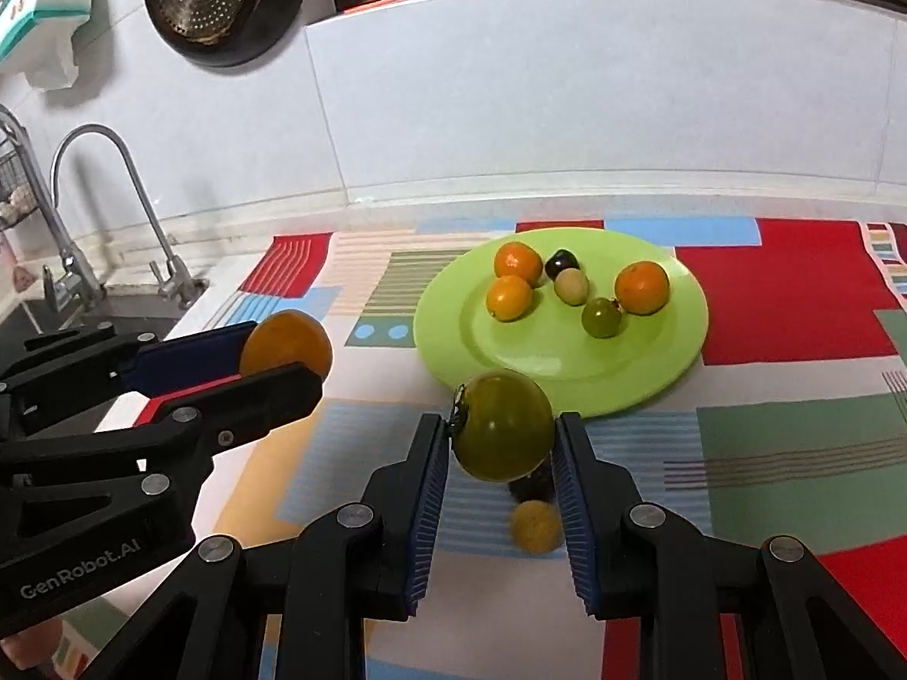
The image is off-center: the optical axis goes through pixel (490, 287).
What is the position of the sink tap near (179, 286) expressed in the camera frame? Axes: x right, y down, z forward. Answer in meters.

-0.393, -0.017, 0.483

